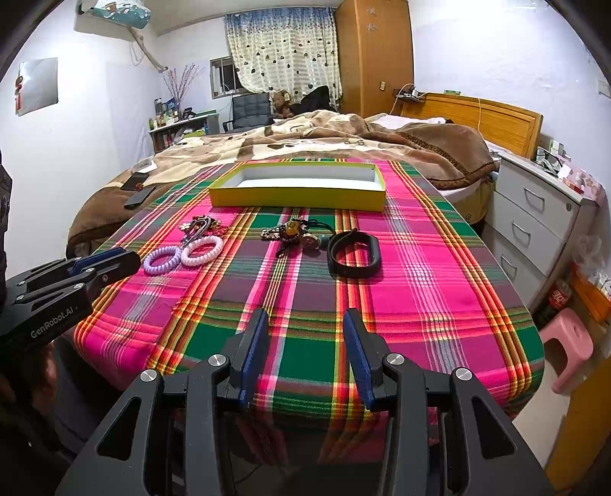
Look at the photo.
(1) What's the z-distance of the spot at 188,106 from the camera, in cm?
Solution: Around 218.0 centimeters.
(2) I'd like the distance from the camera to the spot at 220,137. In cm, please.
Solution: It's about 147.8 centimeters away.
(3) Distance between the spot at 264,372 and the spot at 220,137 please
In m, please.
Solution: Approximately 1.729 meters.
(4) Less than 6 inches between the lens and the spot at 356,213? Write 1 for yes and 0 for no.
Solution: 0
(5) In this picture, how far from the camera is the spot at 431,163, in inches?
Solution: That's 29.7 inches.
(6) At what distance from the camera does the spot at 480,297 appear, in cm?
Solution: 18.4 centimeters, roughly.
